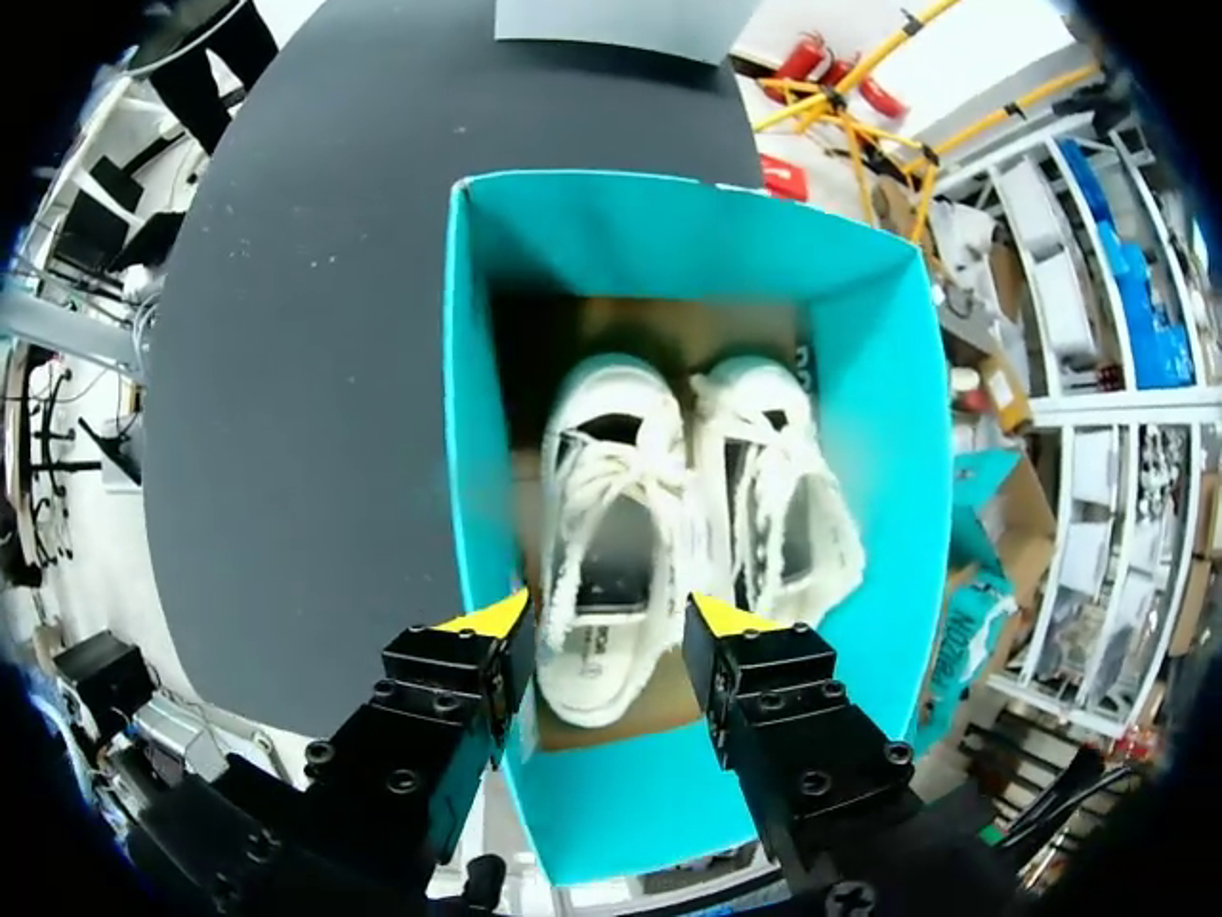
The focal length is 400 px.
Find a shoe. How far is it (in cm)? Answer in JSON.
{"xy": [613, 476], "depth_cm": 22.1}
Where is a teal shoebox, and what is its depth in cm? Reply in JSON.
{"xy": [579, 220], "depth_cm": 18.1}
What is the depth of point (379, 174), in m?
0.26
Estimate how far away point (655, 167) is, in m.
0.32
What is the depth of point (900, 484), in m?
0.23
